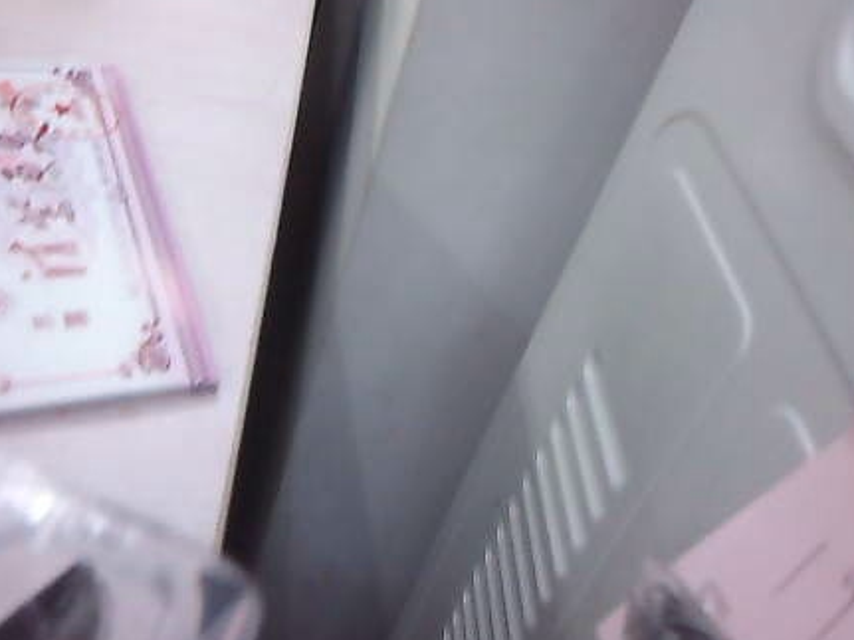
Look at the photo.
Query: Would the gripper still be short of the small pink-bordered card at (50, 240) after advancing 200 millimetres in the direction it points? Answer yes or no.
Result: No
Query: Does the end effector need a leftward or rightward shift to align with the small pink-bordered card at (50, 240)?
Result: left
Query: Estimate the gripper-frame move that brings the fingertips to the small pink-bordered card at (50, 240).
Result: 92 millimetres to the left, 30 millimetres down, 132 millimetres forward
